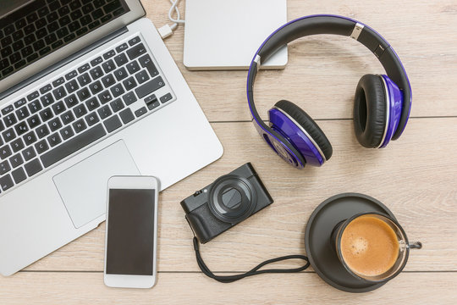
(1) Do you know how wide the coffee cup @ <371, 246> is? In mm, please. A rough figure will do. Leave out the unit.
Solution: 77
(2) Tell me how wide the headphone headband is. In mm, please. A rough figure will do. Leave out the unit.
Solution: 171
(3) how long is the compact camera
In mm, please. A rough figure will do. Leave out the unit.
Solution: 103
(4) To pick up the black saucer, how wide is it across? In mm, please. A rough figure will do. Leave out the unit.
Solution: 112
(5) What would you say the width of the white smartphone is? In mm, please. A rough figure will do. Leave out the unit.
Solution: 63
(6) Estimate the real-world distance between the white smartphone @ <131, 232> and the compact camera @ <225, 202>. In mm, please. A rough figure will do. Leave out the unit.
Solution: 122
